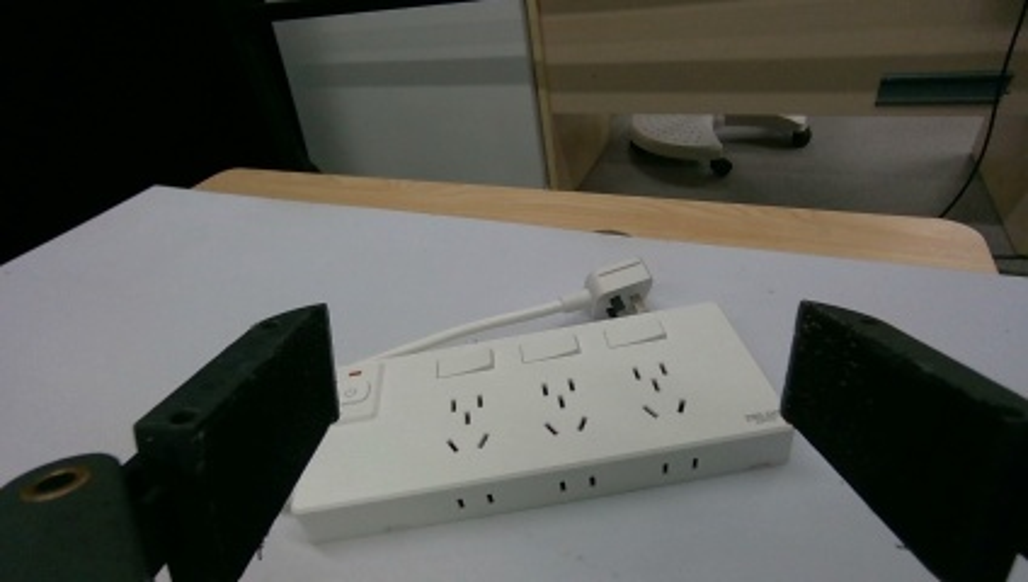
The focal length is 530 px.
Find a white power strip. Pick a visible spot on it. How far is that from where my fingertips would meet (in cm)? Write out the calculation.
Where the fingertips would meet: pixel (554, 321), depth ~ 11.2 cm
White power strip: pixel (619, 406), depth ~ 23.5 cm
Forward = object depth - fingertip depth = 23.5 - 11.2 = 12.3 cm
Right of the fingertips ~ 3.9 cm
Down from the fingertips ~ 4.5 cm
Total distance = sqrt(forward**2 + right**2 + down**2) = sqrt(12.3**2 + 3.9**2 + 4.5**2) = 13.7 cm
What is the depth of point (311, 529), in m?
0.22
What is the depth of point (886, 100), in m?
1.17
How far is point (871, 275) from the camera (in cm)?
31.6
